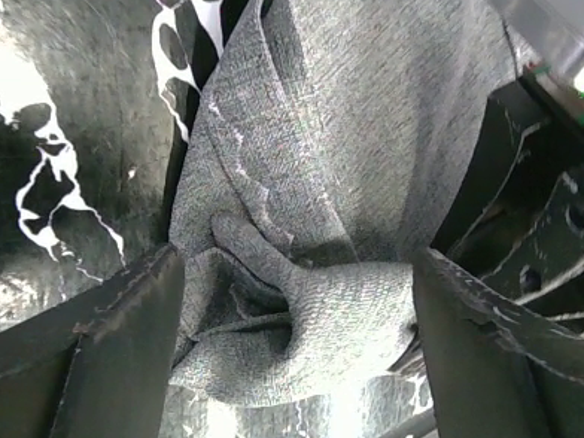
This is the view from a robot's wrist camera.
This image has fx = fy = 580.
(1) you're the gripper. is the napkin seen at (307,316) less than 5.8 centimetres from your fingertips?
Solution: Yep
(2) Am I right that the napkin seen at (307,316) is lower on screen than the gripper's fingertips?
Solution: Yep
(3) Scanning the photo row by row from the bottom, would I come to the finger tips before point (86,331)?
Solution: Nope
